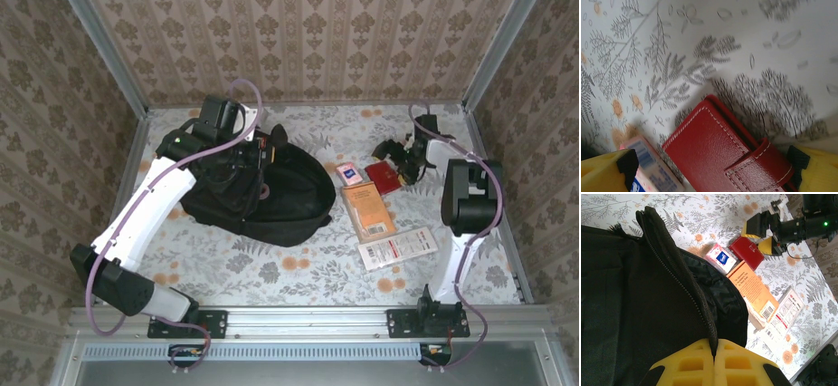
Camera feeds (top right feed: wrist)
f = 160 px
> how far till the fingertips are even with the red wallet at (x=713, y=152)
6 millimetres.
